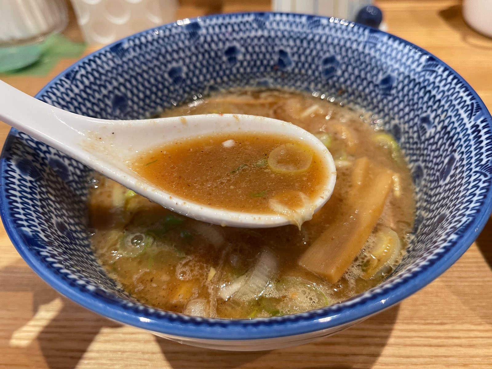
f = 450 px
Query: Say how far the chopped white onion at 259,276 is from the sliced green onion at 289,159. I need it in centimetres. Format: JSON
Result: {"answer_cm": 4.4}
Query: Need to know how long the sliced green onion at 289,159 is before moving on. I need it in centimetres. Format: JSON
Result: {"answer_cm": 1.6}
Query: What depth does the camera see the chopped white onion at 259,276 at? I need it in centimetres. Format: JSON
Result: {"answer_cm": 15.6}
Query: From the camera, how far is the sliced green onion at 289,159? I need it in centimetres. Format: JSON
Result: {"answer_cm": 16.8}
